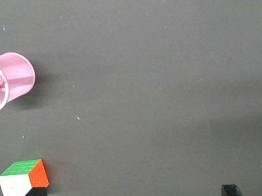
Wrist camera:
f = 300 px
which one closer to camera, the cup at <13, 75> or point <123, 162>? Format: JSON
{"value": "cup at <13, 75>"}
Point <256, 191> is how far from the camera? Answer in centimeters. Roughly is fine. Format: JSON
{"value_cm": 56}
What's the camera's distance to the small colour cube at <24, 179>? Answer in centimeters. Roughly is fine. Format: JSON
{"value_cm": 57}
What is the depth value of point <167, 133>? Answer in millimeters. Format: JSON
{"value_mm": 559}
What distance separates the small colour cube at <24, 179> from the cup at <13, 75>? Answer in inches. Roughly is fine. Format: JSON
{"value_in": 8}
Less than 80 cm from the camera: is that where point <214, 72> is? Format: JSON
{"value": true}
